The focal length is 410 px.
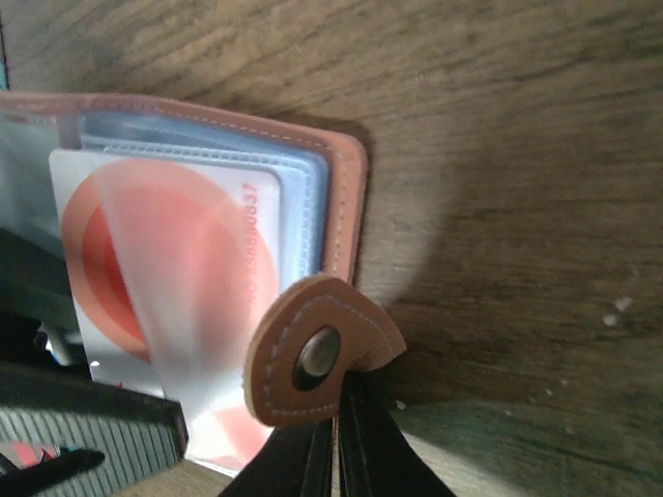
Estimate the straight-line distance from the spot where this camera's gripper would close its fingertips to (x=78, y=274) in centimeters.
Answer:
7.1

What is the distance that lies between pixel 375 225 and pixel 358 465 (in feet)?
0.137

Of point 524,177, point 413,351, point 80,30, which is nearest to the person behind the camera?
point 524,177

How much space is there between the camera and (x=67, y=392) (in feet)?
0.264

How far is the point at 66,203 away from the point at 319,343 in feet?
0.237

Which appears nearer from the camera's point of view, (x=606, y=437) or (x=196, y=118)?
(x=606, y=437)

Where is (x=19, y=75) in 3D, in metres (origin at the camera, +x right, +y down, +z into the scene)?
(-0.110, -0.061, 0.142)

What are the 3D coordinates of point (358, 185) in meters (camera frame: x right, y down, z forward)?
(0.006, -0.012, 0.077)

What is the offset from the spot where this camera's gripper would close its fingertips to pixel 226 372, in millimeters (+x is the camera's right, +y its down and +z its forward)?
(-26, -5, 1)

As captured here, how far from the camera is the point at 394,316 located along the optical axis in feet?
0.273

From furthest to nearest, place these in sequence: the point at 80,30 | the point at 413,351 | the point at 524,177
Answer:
the point at 80,30
the point at 413,351
the point at 524,177

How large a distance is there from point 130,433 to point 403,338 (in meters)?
0.060

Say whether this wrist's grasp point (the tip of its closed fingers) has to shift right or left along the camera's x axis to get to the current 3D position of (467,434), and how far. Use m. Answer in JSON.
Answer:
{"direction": "right", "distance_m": 0.027}

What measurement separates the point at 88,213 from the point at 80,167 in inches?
0.43

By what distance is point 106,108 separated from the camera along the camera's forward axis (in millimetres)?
102

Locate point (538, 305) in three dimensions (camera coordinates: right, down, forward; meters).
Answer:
(0.034, 0.009, 0.066)

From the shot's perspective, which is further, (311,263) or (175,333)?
(175,333)

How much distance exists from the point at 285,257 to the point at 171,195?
31mm

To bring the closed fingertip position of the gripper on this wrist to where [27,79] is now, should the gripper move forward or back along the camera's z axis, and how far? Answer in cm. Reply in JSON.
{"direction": "forward", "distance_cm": 4.4}

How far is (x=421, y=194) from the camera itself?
71mm

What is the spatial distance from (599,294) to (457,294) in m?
0.022

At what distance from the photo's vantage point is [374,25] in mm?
67

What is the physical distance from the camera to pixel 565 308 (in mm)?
64

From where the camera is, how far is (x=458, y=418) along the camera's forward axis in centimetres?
8.2

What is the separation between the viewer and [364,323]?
0.071m

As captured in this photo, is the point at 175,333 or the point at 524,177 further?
the point at 175,333

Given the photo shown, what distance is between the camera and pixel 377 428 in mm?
65
